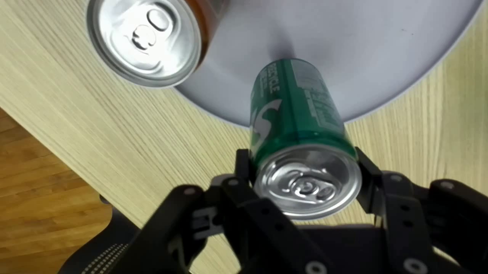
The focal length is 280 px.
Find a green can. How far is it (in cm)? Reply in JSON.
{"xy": [304, 156], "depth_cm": 13.2}
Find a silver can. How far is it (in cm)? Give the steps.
Location: (150, 34)
Edge pixels: (92, 43), (208, 43)
Size in the image = 208 - 92 = 116 px
Actual size ≈ 5.5 cm
Distance = focal length · actual size / size in the image = 280 · 5.5 / 116 = 13.3 cm
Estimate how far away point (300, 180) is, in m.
0.139
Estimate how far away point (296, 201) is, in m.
0.146
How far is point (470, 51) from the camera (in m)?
0.236
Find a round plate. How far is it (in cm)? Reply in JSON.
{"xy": [373, 42], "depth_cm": 23.0}
